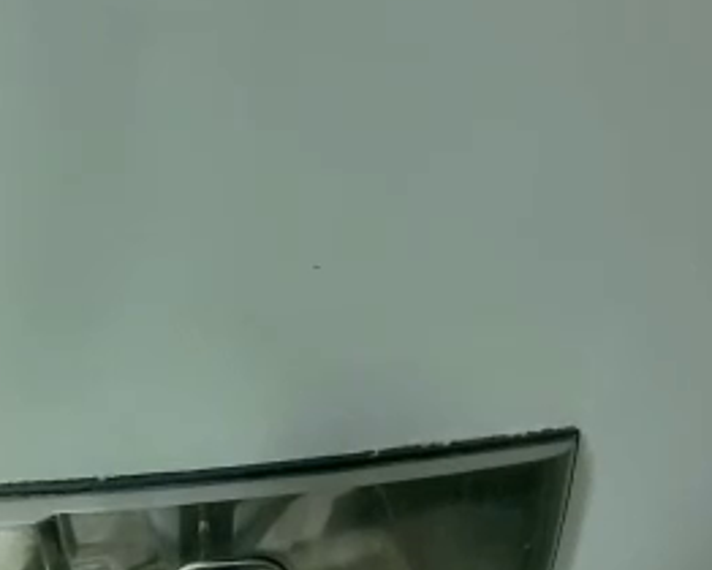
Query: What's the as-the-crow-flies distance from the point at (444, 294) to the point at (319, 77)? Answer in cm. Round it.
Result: 7cm
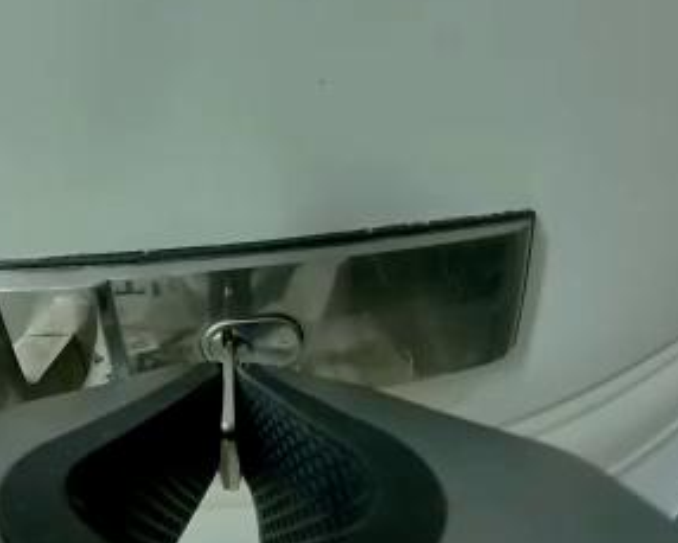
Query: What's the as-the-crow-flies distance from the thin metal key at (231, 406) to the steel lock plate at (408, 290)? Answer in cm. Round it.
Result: 8cm
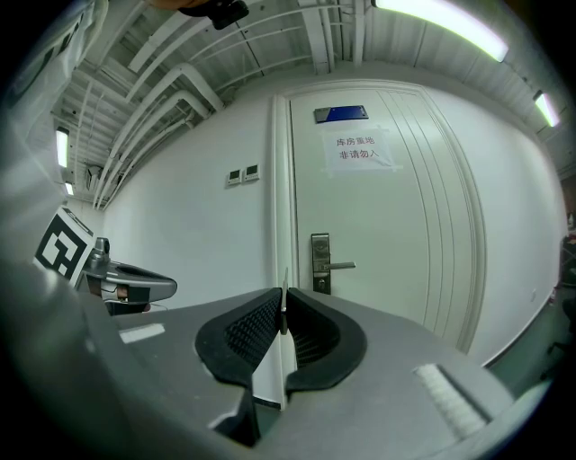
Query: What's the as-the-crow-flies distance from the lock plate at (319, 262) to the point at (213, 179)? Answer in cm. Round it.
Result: 75cm
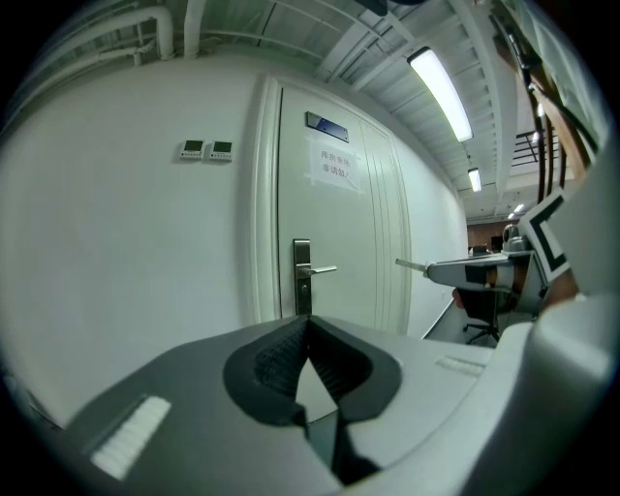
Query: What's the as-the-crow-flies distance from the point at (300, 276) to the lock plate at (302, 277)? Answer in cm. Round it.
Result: 1cm
